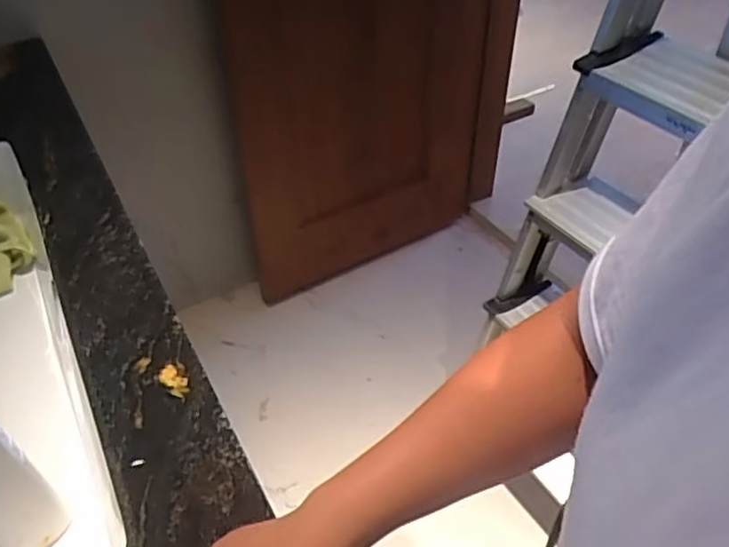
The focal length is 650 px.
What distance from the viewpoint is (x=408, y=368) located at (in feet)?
5.624

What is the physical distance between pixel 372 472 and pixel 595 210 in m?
0.772

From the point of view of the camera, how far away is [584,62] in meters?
0.946

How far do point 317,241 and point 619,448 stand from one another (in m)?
1.600

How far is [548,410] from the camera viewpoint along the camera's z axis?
1.277ft

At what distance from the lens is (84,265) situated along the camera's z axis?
0.716 metres

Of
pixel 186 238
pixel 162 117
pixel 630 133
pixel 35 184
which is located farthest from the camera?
pixel 186 238

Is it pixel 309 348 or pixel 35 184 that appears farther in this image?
pixel 309 348

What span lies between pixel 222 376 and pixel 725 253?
1468 millimetres

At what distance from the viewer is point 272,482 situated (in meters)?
1.449

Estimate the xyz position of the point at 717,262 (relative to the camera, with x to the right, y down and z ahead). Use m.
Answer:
(0.109, -0.003, 0.208)

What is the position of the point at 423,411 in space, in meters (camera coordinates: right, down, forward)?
(0.037, 0.087, 0.412)

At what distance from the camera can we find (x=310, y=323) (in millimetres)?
1706

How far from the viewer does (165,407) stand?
577mm

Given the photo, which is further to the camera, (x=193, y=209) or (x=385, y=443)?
(x=193, y=209)

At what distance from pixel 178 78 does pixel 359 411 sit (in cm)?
87.2

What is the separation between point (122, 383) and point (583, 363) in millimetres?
411

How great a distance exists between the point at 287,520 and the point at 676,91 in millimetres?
817

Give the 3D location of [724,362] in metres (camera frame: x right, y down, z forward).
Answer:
(0.109, 0.027, 0.204)

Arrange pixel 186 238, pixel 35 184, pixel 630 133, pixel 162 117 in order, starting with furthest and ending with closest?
1. pixel 186 238
2. pixel 162 117
3. pixel 630 133
4. pixel 35 184

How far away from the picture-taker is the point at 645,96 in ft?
2.998

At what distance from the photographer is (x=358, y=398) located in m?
1.589

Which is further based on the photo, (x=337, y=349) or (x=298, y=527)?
(x=337, y=349)
